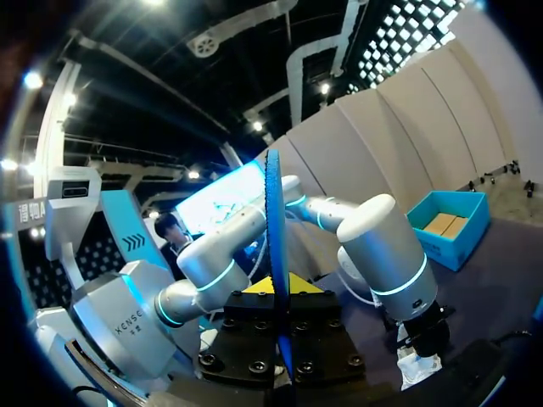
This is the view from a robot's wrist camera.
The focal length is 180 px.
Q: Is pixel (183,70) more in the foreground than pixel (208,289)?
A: No.
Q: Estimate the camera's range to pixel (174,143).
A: 4.21 m, roughly.
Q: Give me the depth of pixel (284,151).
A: 1.98 m.
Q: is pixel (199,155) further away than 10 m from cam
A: No.
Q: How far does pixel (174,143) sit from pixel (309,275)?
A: I get 4.86 m.
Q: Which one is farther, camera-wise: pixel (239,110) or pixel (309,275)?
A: Probably pixel (239,110).
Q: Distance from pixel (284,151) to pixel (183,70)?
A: Roughly 3.10 m.
